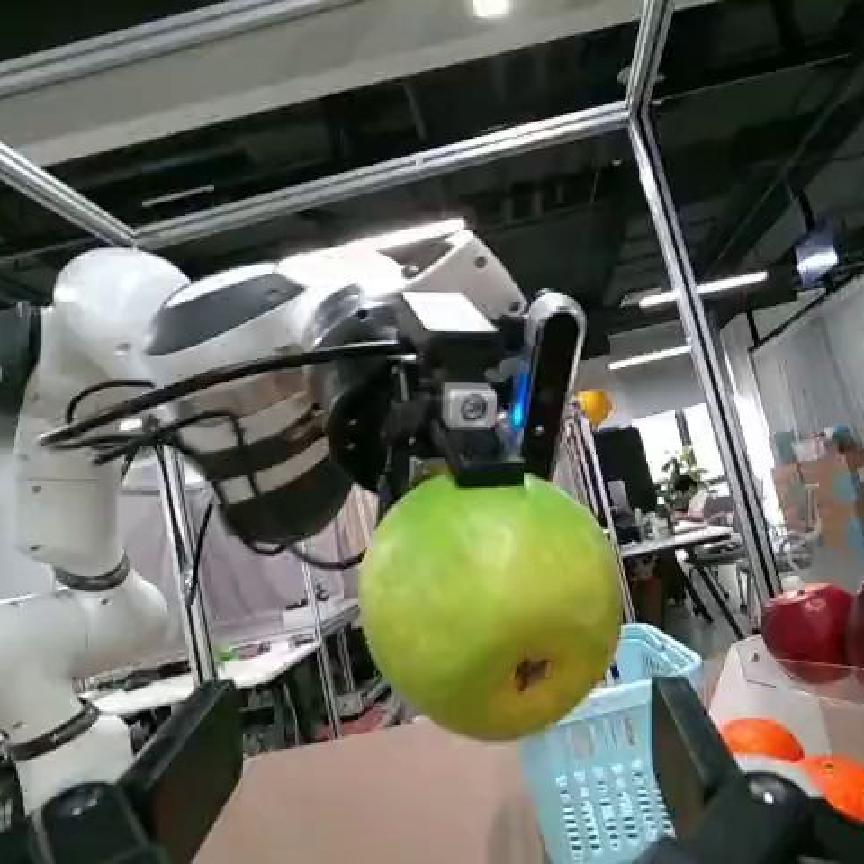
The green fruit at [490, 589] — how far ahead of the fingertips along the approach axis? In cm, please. Approx. 3.3 cm.
